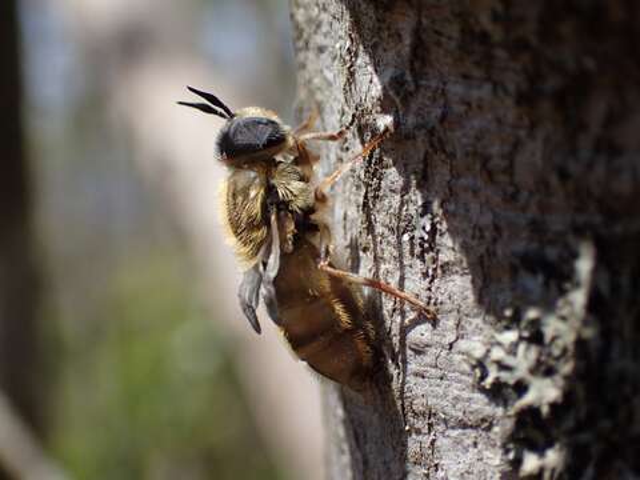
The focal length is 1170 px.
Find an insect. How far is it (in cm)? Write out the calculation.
Location: (294, 242)
Edges: (214, 95), (352, 388)
Size in the image = √((352 - 214)² + (388 - 95)²) = 324 px
Real size ≈ 1.5 cm
Depth = focal length · real size / size in the image = 1170 · 1.5 / 324 = 5.4 cm
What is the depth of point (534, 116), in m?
0.036
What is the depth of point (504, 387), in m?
0.039
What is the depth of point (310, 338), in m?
0.051
